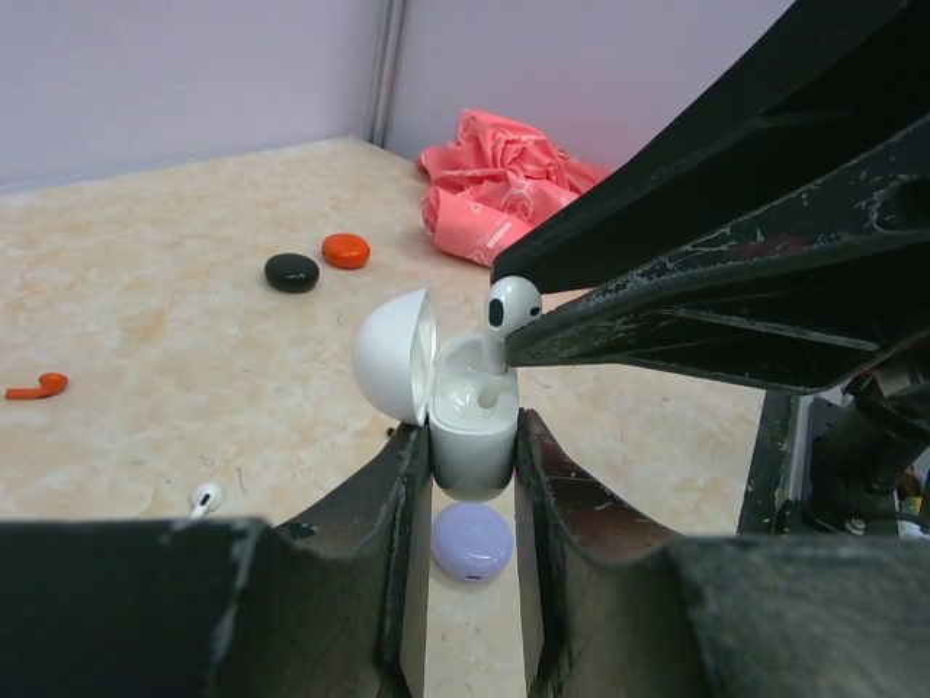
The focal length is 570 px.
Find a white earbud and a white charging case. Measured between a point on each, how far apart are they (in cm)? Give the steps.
White earbud: pixel (515, 301), depth: about 12.7 cm
White charging case: pixel (422, 386), depth: about 12.7 cm
Offset in the image plane: about 2.8 cm
Depth offset = 12.7 - 12.7 = 0.0 cm
Straight-line distance = sqrt(offset in the image plane^2 + depth offset^2) = sqrt(2.8^2 + 0.0^2) = 2.8 cm
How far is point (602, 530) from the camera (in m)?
0.07
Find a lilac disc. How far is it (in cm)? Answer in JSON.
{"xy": [472, 544], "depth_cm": 32.5}
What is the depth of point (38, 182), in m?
0.56
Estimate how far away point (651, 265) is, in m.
0.11
